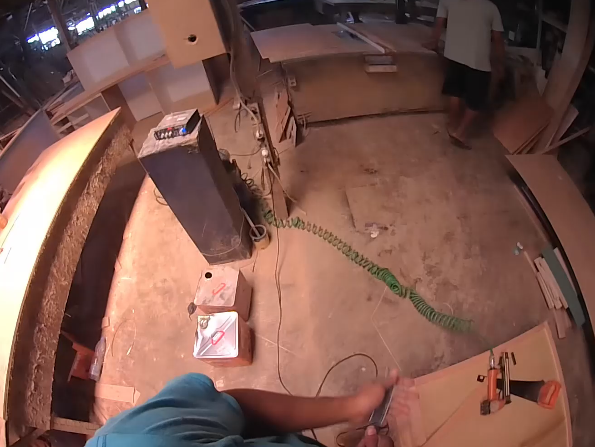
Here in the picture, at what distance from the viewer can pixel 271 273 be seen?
5.345 ft

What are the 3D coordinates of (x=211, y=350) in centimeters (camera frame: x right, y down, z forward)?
(-38.6, 57.3, 113.4)

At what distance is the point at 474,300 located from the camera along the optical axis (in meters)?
1.325

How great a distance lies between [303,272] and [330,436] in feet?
3.007

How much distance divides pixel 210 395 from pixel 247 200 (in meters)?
1.667

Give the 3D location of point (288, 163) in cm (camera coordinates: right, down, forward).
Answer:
(-7.1, -47.2, 218.2)

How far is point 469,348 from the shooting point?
3.819ft

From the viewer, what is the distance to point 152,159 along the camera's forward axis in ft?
3.512

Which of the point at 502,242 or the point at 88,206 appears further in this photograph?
the point at 502,242

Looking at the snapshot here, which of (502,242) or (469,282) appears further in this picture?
(502,242)

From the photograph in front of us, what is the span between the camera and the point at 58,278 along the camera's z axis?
105.5 centimetres

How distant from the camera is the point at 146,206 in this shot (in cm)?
208.2

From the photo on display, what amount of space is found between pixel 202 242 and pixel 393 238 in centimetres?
114.8

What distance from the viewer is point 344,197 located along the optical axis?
191.2cm

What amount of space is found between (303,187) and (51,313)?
1.808 meters

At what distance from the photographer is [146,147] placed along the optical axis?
3.493 feet

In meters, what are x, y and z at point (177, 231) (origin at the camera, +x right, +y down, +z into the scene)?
(-0.875, 0.050, 1.916)

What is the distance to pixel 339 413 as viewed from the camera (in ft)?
1.245

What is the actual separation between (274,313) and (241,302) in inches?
8.20

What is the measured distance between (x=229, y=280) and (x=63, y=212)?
1.045 meters
